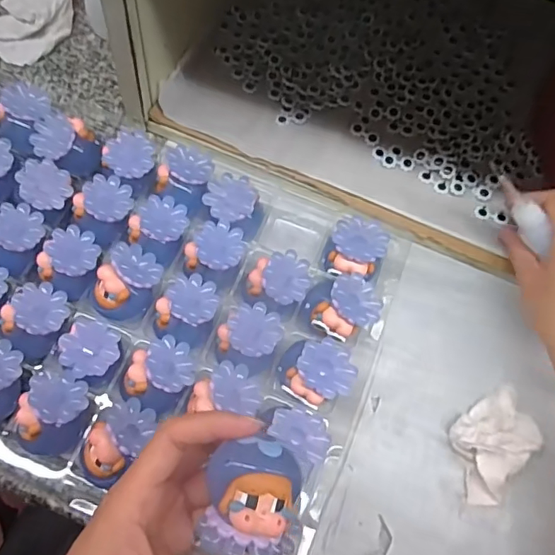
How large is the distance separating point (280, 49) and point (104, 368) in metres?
0.32

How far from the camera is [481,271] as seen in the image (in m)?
0.41

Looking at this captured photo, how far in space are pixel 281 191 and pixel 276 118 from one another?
76mm

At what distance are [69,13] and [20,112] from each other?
0.531ft

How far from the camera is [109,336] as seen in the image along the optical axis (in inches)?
12.39

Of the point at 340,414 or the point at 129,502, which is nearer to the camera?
the point at 129,502

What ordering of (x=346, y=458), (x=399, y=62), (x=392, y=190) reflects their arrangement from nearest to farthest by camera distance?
1. (x=346, y=458)
2. (x=392, y=190)
3. (x=399, y=62)

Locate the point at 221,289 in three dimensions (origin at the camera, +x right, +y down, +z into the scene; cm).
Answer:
(-4.1, 0.8, 35.8)

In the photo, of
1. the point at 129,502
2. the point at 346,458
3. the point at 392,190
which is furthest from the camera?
the point at 392,190

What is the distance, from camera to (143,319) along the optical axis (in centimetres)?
34.5

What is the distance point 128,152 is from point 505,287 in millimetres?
302

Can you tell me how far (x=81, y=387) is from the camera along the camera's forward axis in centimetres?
30.4

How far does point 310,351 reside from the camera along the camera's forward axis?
32.1 cm

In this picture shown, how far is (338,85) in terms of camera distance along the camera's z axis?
0.45 m

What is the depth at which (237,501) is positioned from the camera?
207 mm

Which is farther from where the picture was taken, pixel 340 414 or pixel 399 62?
pixel 399 62

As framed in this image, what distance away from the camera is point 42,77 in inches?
17.75

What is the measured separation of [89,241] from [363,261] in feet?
0.63

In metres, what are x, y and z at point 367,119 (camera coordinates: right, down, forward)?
(0.075, -0.135, 0.445)

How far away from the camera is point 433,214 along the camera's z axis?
41.8 cm

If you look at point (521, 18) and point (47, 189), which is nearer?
point (47, 189)

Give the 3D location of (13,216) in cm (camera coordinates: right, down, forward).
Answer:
(-18.7, -4.3, 34.1)

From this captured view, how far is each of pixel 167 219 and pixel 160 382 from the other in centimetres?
11.4
